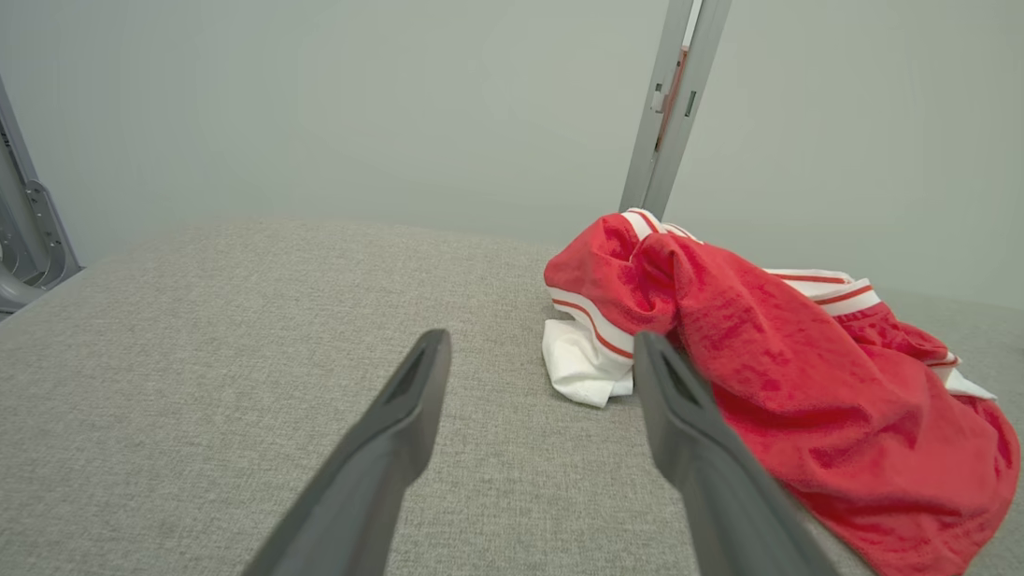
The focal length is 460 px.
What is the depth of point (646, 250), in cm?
24.4
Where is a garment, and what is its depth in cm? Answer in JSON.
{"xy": [870, 428], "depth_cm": 20.4}
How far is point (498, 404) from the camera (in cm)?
25.3
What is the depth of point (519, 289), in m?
0.36
